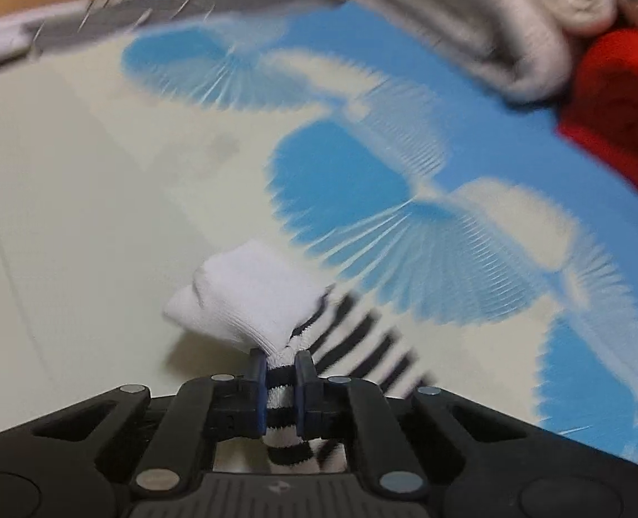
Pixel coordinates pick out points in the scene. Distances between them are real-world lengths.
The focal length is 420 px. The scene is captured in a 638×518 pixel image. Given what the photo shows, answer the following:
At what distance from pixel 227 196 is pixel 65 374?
7.39 inches

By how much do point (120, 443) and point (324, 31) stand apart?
0.670 meters

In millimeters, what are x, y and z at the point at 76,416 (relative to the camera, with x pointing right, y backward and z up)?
(-51, -73, -34)

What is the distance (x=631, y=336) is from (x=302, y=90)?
466mm

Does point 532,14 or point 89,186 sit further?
point 532,14

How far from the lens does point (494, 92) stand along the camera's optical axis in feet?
2.000

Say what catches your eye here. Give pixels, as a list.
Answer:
- sleeve (261, 317)

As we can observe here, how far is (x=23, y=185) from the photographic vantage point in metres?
0.285

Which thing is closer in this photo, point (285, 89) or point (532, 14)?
point (285, 89)

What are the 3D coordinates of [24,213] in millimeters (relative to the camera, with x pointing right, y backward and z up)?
(-233, -269, 37)

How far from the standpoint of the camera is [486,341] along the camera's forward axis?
0.299m

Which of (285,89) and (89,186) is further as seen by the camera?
(285,89)

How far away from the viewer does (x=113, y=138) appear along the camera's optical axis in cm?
34.5

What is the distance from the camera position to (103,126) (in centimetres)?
35.3

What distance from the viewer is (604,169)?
1.853 ft

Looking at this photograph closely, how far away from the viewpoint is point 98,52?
0.443m

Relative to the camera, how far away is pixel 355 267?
0.315m

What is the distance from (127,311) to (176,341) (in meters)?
0.040
